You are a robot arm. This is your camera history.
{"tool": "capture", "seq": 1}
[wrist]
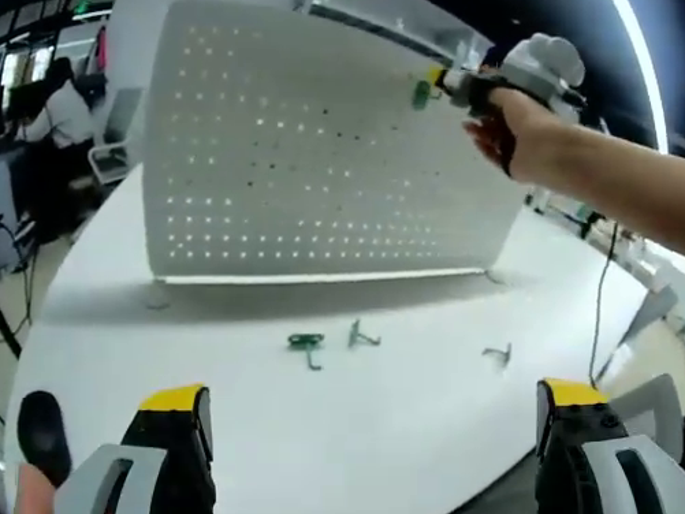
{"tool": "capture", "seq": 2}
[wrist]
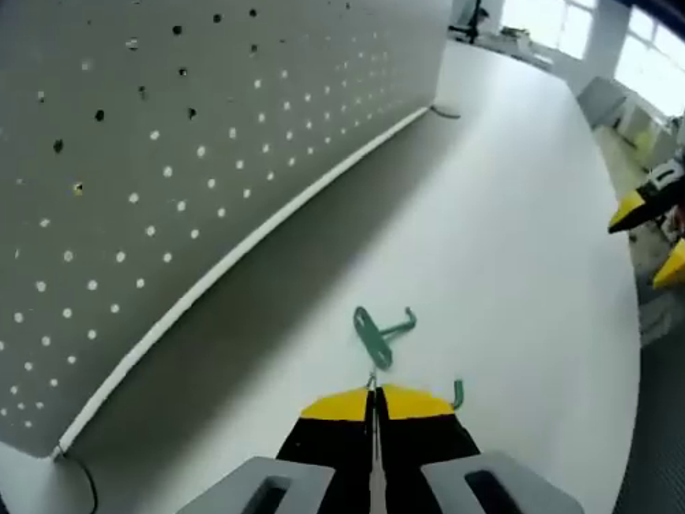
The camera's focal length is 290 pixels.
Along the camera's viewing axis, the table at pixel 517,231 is 25.7 cm out.
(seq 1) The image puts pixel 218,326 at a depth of 33.4 cm.
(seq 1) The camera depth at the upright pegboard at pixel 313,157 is 35.4 cm.
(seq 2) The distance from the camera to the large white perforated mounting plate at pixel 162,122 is 12.3 cm.
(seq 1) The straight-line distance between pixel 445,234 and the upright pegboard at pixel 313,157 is 29.5 cm.
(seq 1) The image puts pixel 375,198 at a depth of 42.3 cm.
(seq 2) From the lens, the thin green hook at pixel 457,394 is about 16.3 cm away.
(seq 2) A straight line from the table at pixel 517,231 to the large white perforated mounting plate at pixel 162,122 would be 31.1 cm long.
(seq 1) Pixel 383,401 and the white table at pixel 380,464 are 7.9 cm apart.
